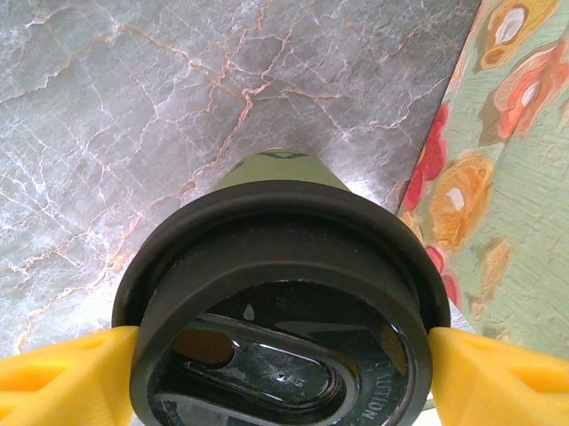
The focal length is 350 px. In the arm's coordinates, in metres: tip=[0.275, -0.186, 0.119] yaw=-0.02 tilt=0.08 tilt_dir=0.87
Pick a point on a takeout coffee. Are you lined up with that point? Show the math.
Takeout coffee: at (284, 293)
Where the gripper would land: (284, 343)
Error right in the picture ≈ 0.000 m
Error up in the picture ≈ 0.023 m
Picture right, in the arm's axes = (cos(yaw), sin(yaw)) = (cos(-0.02), sin(-0.02)) = (1.000, -0.020)
Picture up, in the arm's axes = (-sin(yaw), cos(yaw)) = (0.020, 1.000)
Move = error right × picture right + error up × picture up = 0.000 × (1.000, -0.020) + 0.023 × (0.020, 1.000) = (0.000, 0.023) m
New position = tip + move = (0.275, -0.186) + (0.000, 0.023) = (0.275, -0.163) m
Distance to move = √(0.000² + 0.023²) = 0.023 m
Lined up (within 0.02 m)? 0.023 ≥ 0.02, so no
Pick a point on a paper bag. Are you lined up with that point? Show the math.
Paper bag: at (498, 177)
Where the gripper would land: (284, 343)
Error right in the picture ≈ 0.076 m
Error up in the picture ≈ 0.033 m
Picture right, in the arm's axes = (cos(yaw), sin(yaw)) = (cos(-0.02), sin(-0.02)) = (1.000, -0.020)
Picture up, in the arm's axes = (-sin(yaw), cos(yaw)) = (0.020, 1.000)
Move = error right × picture right + error up × picture up = 0.076 × (1.000, -0.020) + 0.033 × (0.020, 1.000) = (0.077, 0.031) m
New position = tip + move = (0.275, -0.186) + (0.077, 0.031) = (0.352, -0.155) m
Distance to move = √(0.077² + 0.031²) = 0.083 m
Lined up (within 0.02 m)? 0.083 ≥ 0.02, so no
